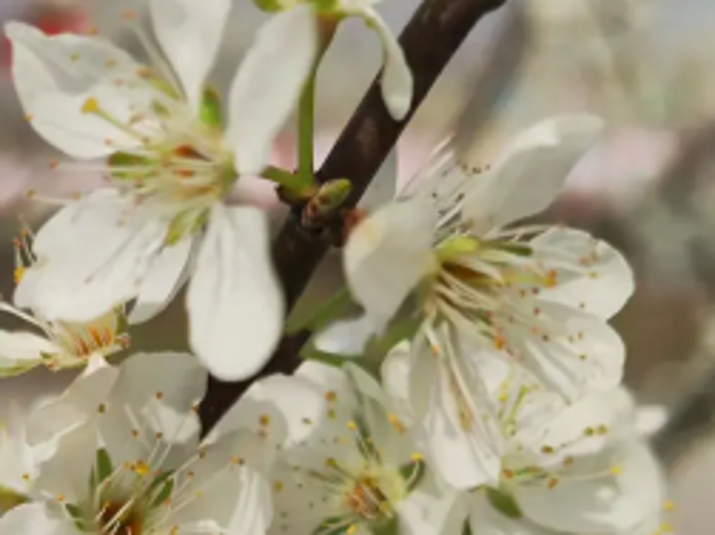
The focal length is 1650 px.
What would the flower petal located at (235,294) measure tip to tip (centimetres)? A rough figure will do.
1 cm
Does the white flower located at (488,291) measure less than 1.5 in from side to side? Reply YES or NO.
YES
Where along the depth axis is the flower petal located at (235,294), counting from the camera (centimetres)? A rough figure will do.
10 cm
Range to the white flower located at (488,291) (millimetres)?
112 mm
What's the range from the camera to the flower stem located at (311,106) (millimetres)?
102 mm
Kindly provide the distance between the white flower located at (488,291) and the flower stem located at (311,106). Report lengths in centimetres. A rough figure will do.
2 cm
